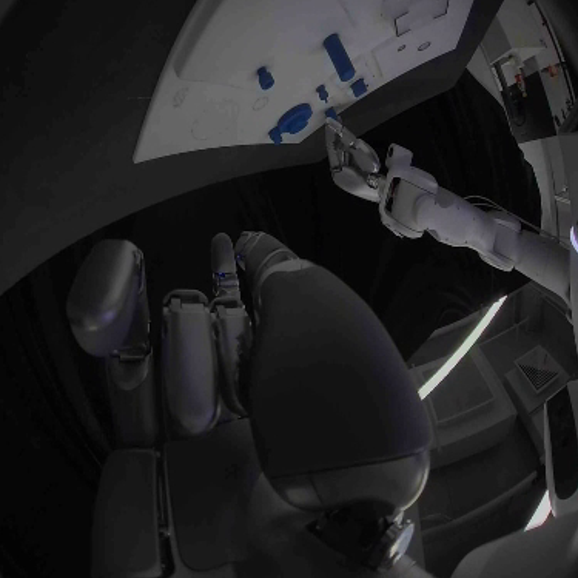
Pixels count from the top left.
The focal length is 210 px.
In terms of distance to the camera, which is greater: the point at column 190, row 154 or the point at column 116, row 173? the point at column 190, row 154
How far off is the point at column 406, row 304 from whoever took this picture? approx. 1098 millimeters
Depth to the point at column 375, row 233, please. approx. 971 millimeters
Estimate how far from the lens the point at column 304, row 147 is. approx. 536 millimeters
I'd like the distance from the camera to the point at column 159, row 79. approx. 113 millimeters
